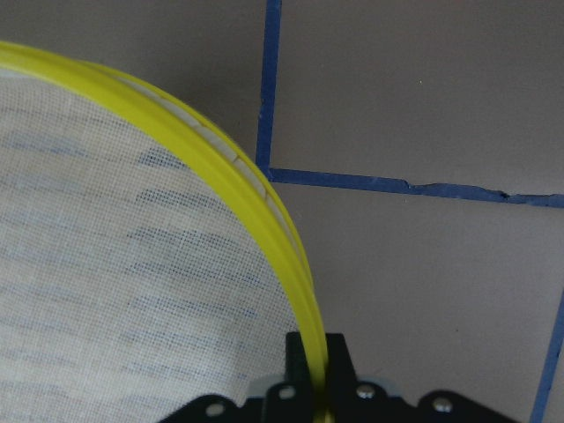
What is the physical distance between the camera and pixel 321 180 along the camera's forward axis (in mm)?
289

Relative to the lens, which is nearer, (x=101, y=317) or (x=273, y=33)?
(x=101, y=317)

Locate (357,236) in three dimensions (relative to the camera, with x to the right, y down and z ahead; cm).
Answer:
(5.3, 1.8, 29.7)

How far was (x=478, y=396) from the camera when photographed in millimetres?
321

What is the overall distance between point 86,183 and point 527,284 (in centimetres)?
30.0

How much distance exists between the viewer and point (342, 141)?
0.283 metres

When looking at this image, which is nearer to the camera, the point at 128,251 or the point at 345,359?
the point at 345,359

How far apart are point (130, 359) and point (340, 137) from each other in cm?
18.9

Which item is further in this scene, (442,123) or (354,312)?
(354,312)

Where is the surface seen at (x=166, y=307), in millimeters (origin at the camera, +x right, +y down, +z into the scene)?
(-46, 38, 162)

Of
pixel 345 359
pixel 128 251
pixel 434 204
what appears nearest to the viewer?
pixel 345 359

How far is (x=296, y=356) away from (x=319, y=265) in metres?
0.165

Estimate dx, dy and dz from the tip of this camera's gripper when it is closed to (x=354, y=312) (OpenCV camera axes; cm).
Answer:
(4.2, 1.8, 14.9)

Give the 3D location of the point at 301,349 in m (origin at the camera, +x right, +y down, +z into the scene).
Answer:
(0.006, 0.048, 0.143)

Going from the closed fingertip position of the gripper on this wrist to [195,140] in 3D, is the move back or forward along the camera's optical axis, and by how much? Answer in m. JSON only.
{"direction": "back", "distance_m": 0.051}

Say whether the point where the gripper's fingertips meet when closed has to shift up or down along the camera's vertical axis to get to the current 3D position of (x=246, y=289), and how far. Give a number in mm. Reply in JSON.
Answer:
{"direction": "up", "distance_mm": 29}

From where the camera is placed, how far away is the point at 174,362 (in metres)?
0.167

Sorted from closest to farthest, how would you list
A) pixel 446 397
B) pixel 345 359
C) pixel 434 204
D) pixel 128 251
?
pixel 446 397, pixel 345 359, pixel 128 251, pixel 434 204

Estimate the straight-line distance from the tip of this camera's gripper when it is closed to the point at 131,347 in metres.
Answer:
0.075

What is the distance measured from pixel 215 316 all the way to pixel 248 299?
1.6 centimetres

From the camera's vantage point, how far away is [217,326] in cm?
15.9

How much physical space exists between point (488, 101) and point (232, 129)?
6.86 inches

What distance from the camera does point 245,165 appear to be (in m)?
0.125

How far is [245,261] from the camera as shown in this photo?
5.88 inches

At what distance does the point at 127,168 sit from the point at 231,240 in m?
0.045

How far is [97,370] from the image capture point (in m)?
0.172

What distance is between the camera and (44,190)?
0.154 m
